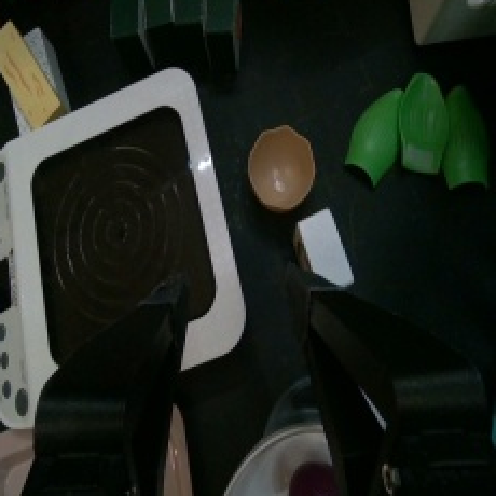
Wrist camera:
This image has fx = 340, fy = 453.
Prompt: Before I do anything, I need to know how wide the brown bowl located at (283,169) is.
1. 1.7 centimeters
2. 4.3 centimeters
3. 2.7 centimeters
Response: 2.

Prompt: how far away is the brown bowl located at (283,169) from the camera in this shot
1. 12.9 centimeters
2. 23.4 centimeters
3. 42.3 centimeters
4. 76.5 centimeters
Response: 2.

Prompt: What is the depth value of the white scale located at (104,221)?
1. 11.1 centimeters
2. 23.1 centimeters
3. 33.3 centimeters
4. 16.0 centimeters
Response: 2.

